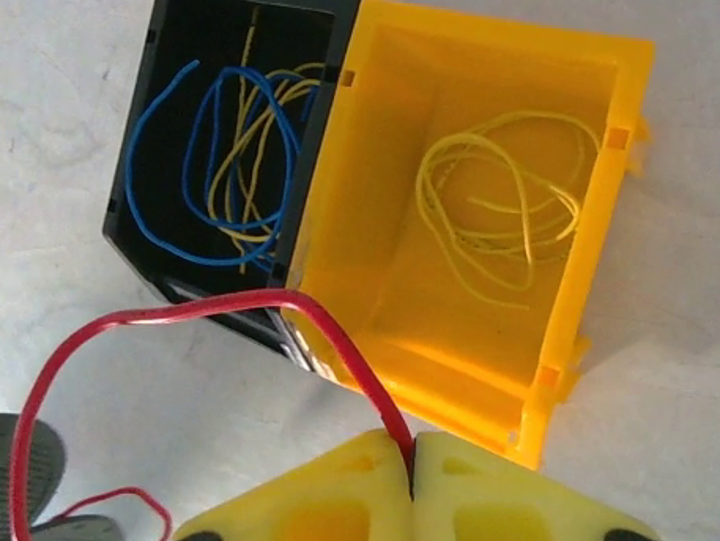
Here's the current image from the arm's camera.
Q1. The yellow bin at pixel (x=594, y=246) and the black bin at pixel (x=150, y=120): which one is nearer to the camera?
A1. The closer one is the yellow bin.

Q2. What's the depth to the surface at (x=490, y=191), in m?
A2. I'd say 0.297m.

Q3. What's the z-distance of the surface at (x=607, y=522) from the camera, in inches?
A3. Roughly 2.6in from the viewpoint.

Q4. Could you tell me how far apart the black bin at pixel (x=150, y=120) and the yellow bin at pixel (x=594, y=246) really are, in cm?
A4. I'd say 23.0cm.

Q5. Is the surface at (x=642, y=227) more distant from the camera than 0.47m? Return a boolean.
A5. false

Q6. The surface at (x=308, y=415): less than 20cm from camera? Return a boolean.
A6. false

